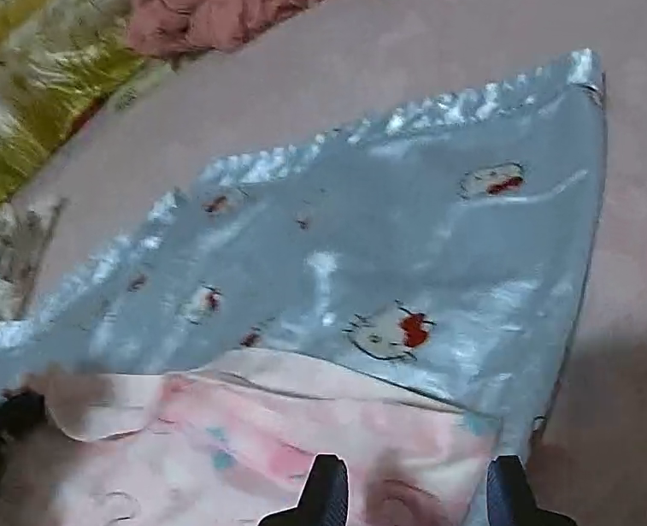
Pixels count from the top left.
* **the spot at pixel 195,57 depth:** 91.3 cm.
* **point-to-point distance the spot at pixel 195,57–the spot at pixel 613,300:** 92.4 cm.
* **measured distance the spot at pixel 500,485 to the spot at pixel 74,332:** 36.2 cm.
